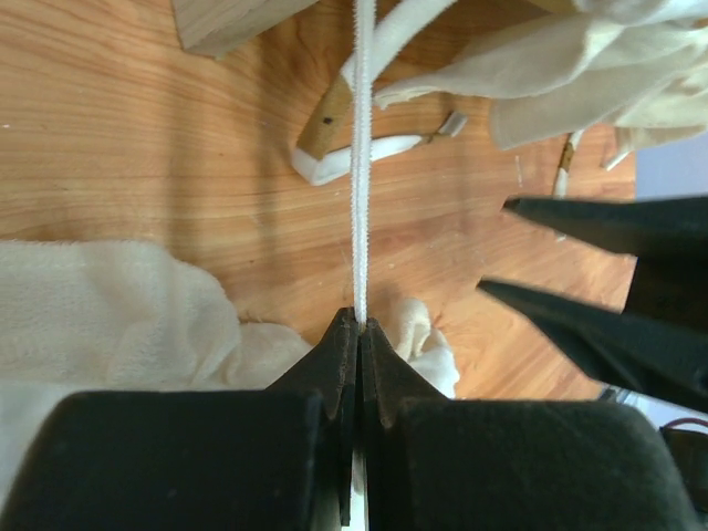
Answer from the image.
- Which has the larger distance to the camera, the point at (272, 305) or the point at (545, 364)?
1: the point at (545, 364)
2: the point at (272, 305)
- 1
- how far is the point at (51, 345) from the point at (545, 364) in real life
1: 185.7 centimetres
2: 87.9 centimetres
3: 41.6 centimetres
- 3
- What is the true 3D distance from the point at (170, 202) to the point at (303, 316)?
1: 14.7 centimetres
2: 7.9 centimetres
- 2
